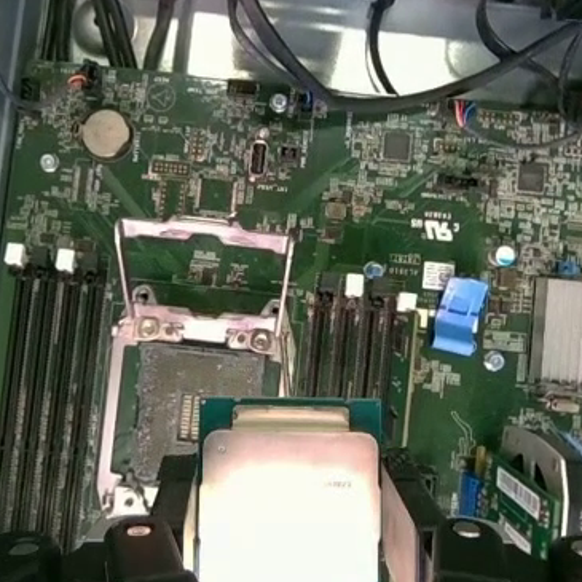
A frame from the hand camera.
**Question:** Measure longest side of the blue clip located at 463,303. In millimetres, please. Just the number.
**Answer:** 31

